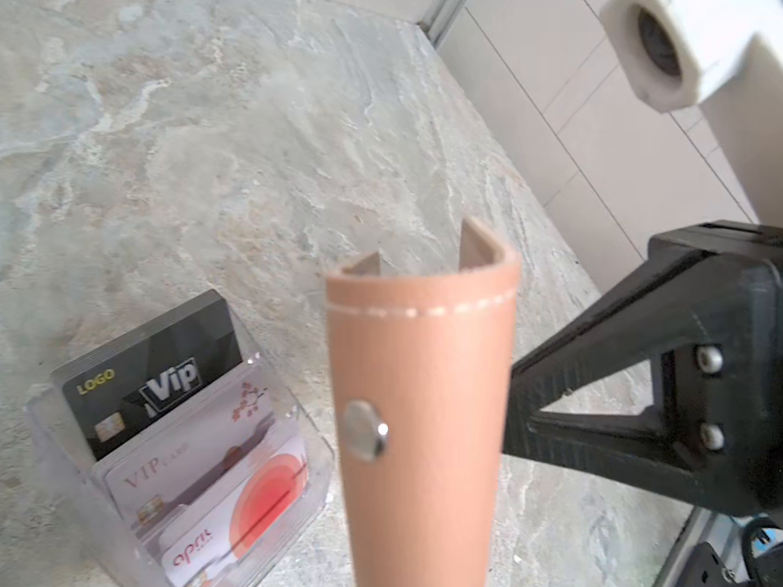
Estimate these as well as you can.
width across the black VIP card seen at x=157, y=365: 3.8 cm
